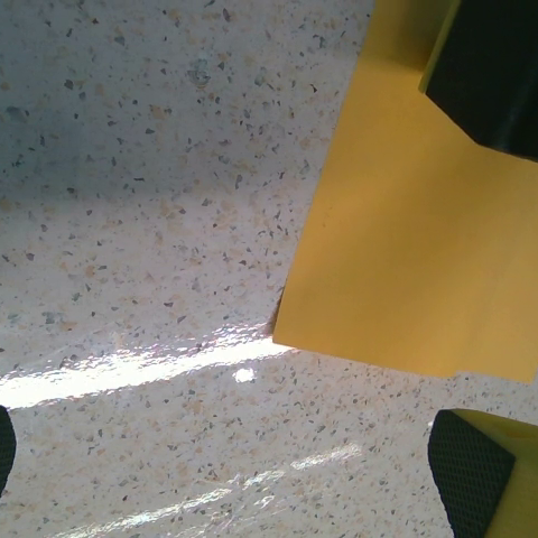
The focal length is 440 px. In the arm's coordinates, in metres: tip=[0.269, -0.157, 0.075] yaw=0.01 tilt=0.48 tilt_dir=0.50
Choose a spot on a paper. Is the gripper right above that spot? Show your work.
Paper: pixel (432, 269)
Going straight down, the gripper lands at: (142, 324)
Offset right in the image ≈ 0.134 m
Offset up in the image ≈ 0.006 m
Image right, in the arm's axes = (cos(yaw), sin(yaw)) = (cos(0.01), sin(0.01)) = (1.000, 0.010)
Image up, in the arm's axes = (-sin(yaw), cos(yaw)) = (-0.010, 1.000)
Move = offset right * image right + offset up * image up = 0.134 * (1.000, 0.010) + 0.006 * (-0.010, 1.000) = (0.134, 0.007) m
Target = tip + move = (0.269, -0.157) + (0.134, 0.007) = (0.403, -0.150) m
Distance to move = sqrt(0.134^2 + 0.007^2) = 0.134 m
Lined up (within 0.02 m)? 0.134 >= 0.02, so no
